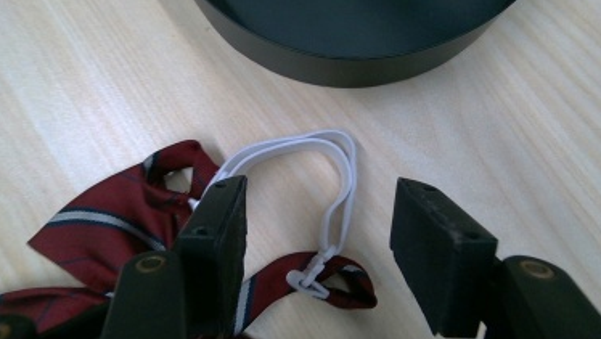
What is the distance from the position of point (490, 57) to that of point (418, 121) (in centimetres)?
4.1

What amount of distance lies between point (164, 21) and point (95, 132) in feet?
0.187

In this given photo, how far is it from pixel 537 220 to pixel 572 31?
8.0cm

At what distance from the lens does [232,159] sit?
0.139 m

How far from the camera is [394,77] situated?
0.462ft

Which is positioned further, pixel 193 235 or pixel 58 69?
pixel 58 69

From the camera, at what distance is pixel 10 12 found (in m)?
0.153

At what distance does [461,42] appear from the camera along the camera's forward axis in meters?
0.129

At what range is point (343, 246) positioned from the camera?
0.140 m

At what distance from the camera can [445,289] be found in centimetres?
7.2

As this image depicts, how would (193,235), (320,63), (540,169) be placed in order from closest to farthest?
(193,235), (320,63), (540,169)

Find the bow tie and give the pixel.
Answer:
(118, 217)

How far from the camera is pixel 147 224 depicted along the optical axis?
13.8 centimetres

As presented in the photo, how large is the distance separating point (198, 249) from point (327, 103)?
9.5cm

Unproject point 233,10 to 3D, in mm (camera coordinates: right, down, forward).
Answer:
(-29, -68, 150)

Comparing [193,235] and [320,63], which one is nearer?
[193,235]

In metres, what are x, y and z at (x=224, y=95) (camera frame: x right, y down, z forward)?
(-0.032, -0.031, 0.147)

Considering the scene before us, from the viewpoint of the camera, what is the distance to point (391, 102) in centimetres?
14.7
